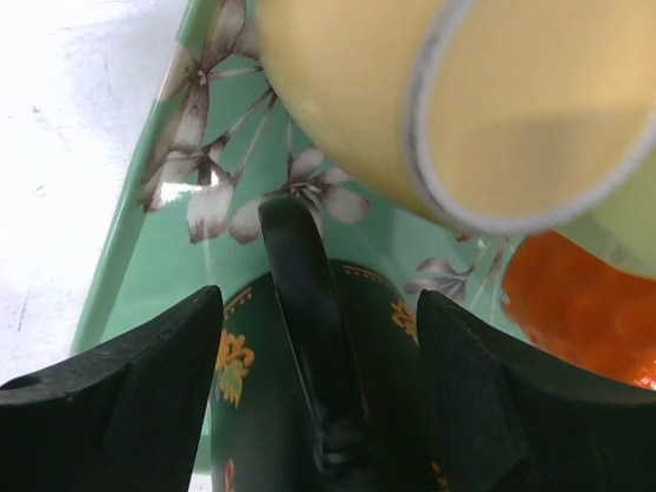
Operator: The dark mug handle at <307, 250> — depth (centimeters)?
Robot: ~12.4 centimeters.
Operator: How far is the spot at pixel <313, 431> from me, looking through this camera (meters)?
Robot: ~0.130 meters.
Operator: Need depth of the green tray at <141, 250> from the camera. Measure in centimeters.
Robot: ~18.7 centimeters.
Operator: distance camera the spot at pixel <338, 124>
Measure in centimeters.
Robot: ~9.6 centimeters.
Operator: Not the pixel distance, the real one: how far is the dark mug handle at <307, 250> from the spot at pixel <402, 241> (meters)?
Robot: ~0.103 meters.
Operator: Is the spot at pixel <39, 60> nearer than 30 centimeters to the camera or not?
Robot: Yes.
